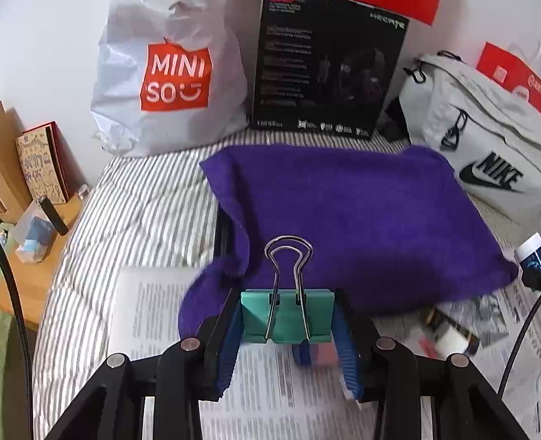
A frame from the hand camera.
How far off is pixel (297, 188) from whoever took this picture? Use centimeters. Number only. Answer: 31.1
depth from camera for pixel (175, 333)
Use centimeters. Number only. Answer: 18.9
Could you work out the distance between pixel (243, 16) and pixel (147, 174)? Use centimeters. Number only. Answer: 27.3
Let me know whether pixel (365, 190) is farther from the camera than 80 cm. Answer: No
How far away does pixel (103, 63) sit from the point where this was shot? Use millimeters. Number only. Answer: 233
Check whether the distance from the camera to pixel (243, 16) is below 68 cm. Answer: Yes
